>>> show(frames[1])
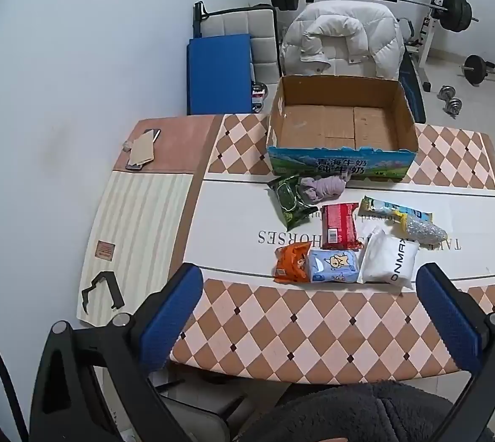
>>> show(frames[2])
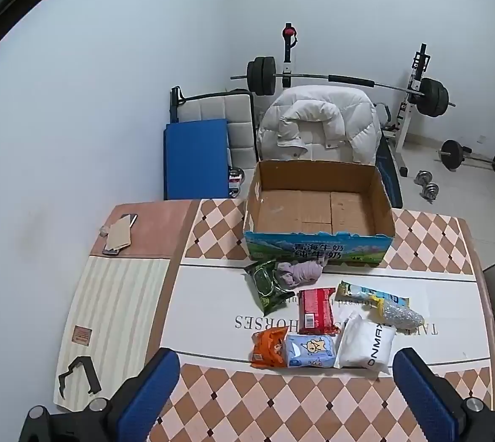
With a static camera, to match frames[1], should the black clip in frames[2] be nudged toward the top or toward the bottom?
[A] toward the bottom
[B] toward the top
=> B
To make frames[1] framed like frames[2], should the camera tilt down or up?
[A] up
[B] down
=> A
